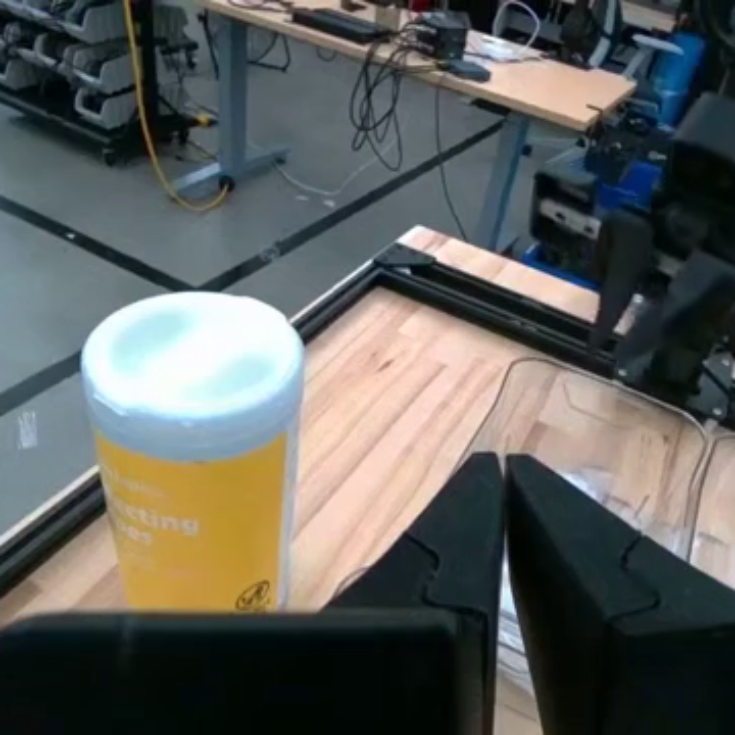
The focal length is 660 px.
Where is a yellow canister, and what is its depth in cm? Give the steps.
Pixel: (190, 358)
Opposite edges: (96, 451), (295, 451)
Span in pixels = 295 − 96 = 199 px
Physical span ≈ 9.4 cm
Depth = focal length × physical span ÷ span in pixels = 660 × 9.4 ÷ 199 = 31.2 cm
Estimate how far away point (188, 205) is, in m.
2.670
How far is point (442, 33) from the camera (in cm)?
209.2
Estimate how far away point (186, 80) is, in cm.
338.2
